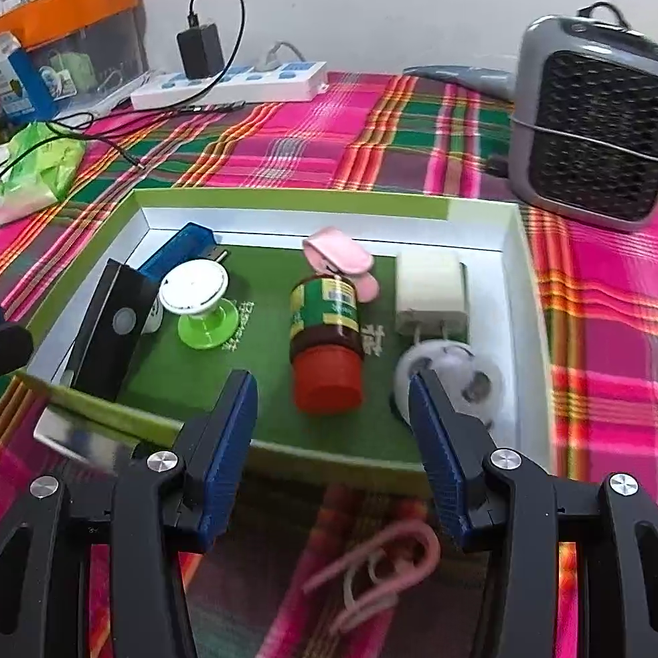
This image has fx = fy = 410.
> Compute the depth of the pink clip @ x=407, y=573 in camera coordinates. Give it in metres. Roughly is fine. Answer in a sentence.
The z-distance from the camera to the pink clip @ x=407, y=573 is 0.11 metres.
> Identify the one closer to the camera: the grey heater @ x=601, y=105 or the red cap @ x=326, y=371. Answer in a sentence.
Looking at the grey heater @ x=601, y=105 and the red cap @ x=326, y=371, the camera sits closer to the red cap.
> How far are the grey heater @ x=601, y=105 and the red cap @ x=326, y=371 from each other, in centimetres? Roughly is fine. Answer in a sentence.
distance from the grey heater @ x=601, y=105 to the red cap @ x=326, y=371 is roughly 21 centimetres
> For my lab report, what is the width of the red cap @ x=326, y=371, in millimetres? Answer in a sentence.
The physical width of the red cap @ x=326, y=371 comes out to 26 millimetres.
